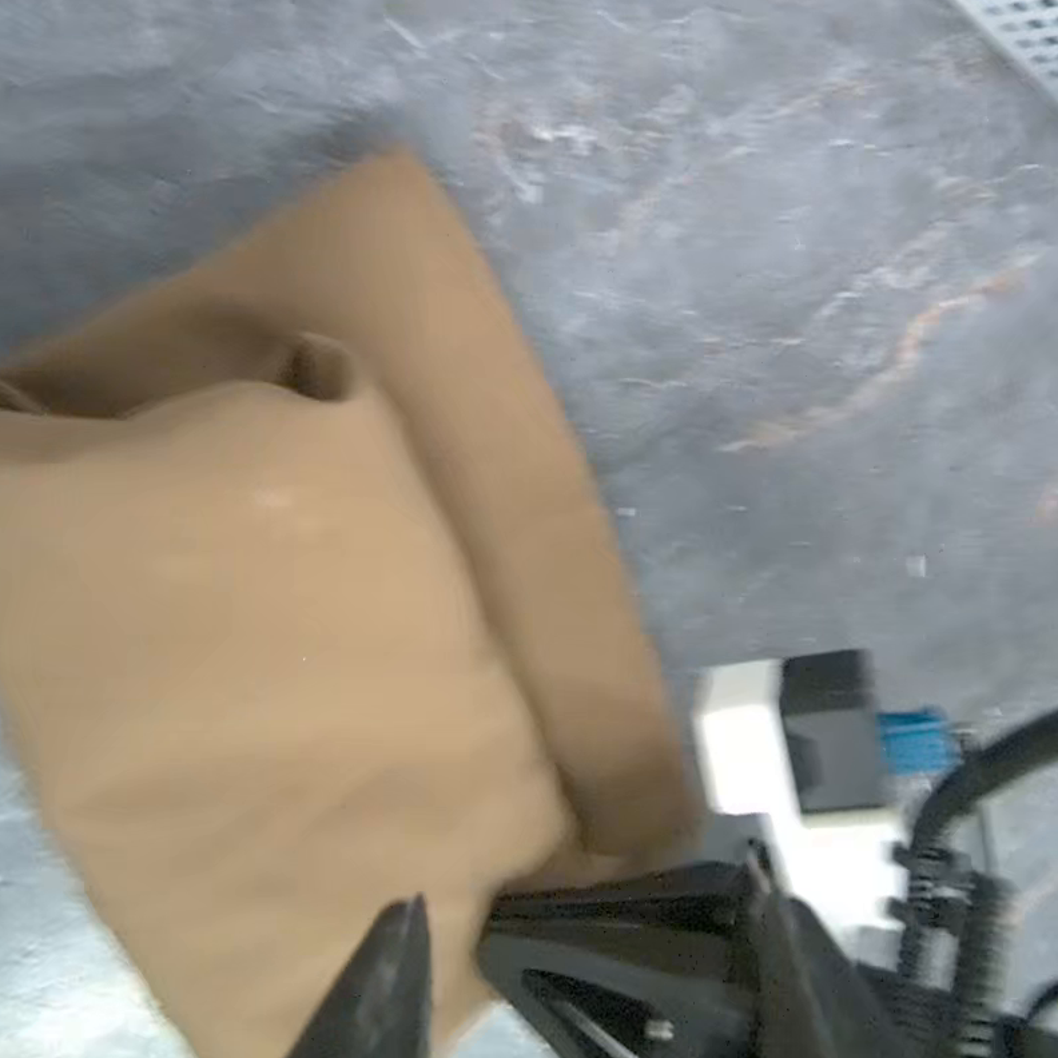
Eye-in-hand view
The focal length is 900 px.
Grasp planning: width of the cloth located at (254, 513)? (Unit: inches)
6.4 in wide.

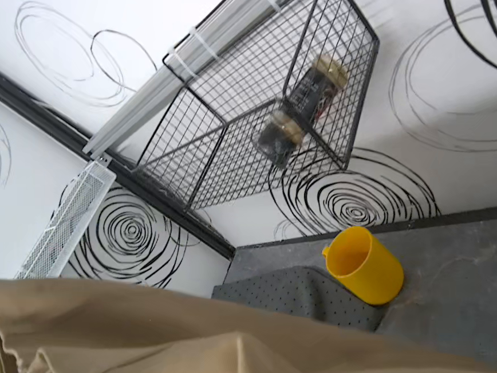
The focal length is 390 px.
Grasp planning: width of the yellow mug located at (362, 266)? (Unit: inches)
3.1 in wide.

